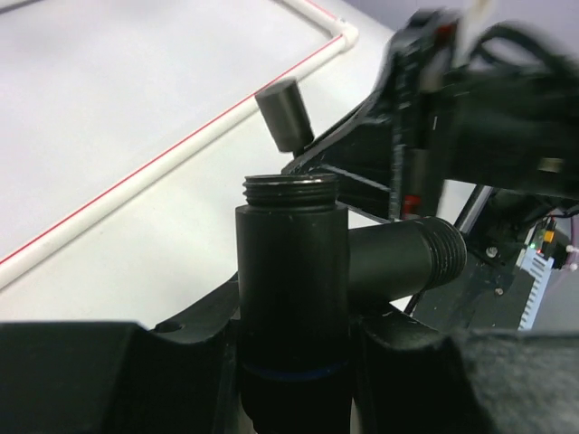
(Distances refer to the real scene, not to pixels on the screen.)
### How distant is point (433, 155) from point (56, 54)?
22.2 in

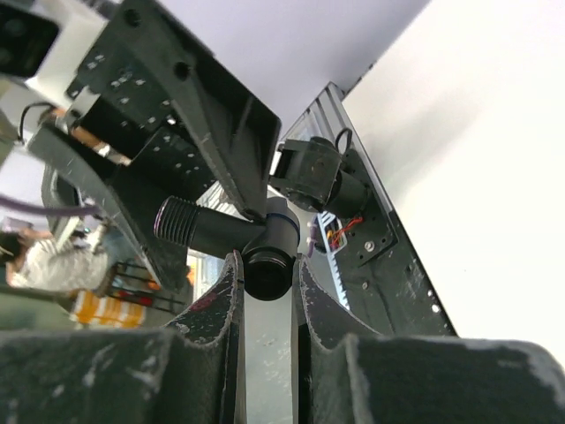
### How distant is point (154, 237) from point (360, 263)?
13.4 in

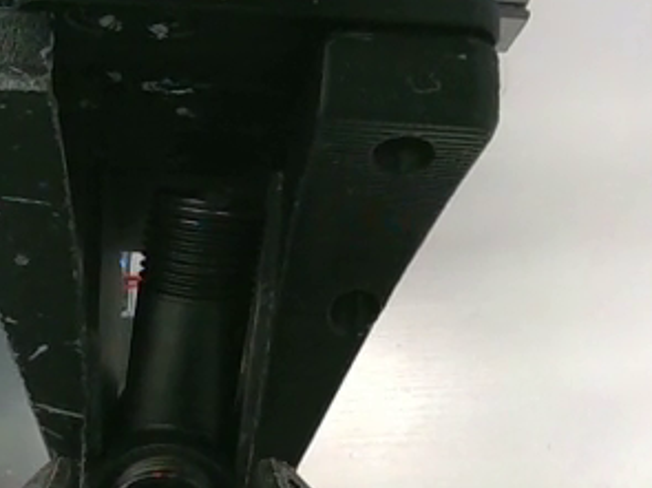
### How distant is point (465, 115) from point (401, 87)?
0.3 in

